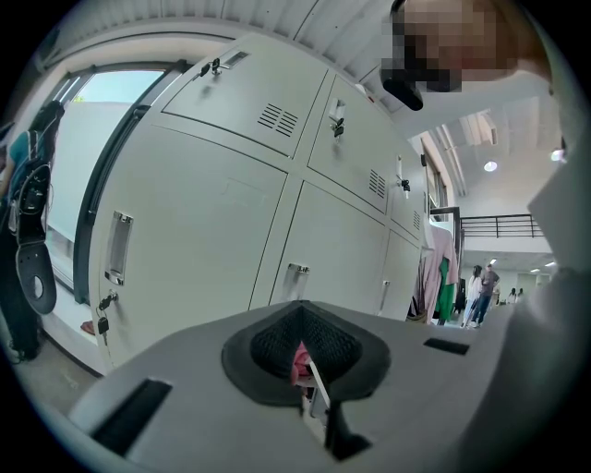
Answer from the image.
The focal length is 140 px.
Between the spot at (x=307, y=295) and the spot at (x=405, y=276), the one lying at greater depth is the spot at (x=405, y=276).
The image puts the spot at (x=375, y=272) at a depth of 0.327 metres.
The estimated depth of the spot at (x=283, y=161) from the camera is 0.226 metres.
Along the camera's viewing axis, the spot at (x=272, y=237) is 0.218 metres out.
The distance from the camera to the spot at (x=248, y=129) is 0.198 metres.
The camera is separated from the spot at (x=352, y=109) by 0.308 metres.
